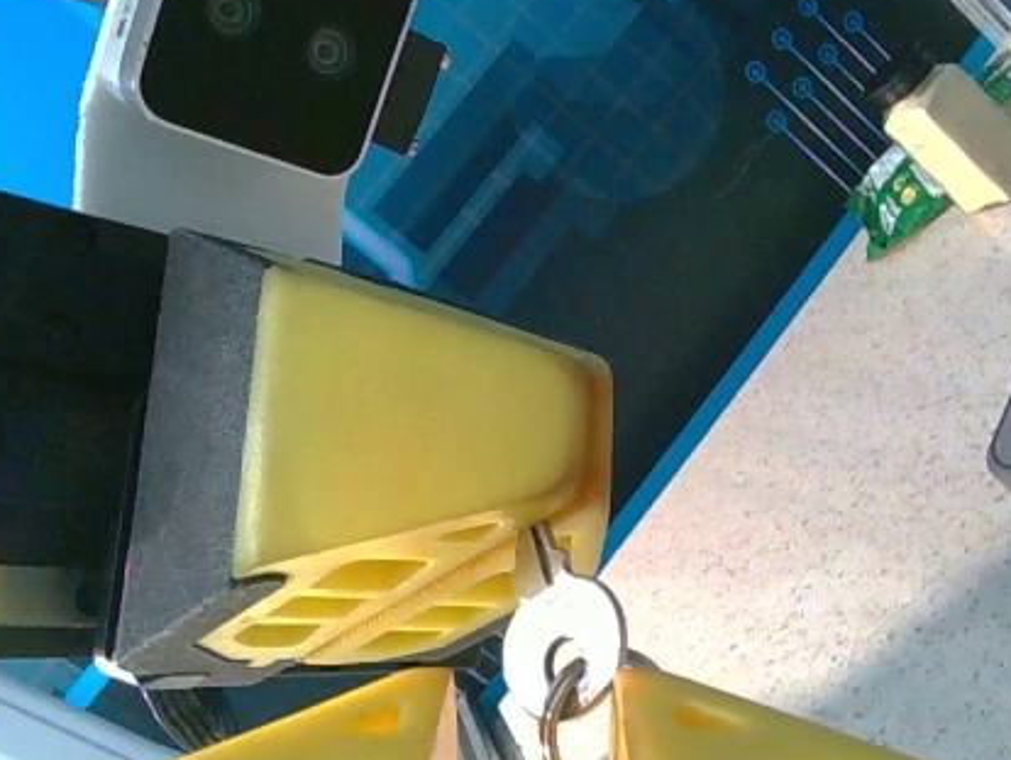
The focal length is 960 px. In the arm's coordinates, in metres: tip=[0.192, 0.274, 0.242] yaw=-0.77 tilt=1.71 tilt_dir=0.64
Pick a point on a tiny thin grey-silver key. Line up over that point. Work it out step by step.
Tiny thin grey-silver key: pixel (577, 612)
Spot straight below the gripper: (554, 735)
Gap right in the image: about 0.009 m
Gap up in the image: about 0.008 m
Image right, in the arm's axes = (cos(yaw), sin(yaw)) = (cos(-0.77), sin(-0.77)) = (0.718, -0.696)
Image up, in the arm's axes = (-sin(yaw), cos(yaw)) = (0.696, 0.718)
Move = gap right * image right + gap up * image up = 0.009 * (0.718, -0.696) + 0.008 * (0.696, 0.718) = (0.012, -0.001) m
New position = tip + move = (0.192, 0.274) + (0.012, -0.001) = (0.204, 0.273) m
Length of the move = sqrt(0.012^2 + (-0.001)^2) = 0.012 m
Lined up before moving (within 0.02 m)? 0.012 < 0.02, so yes
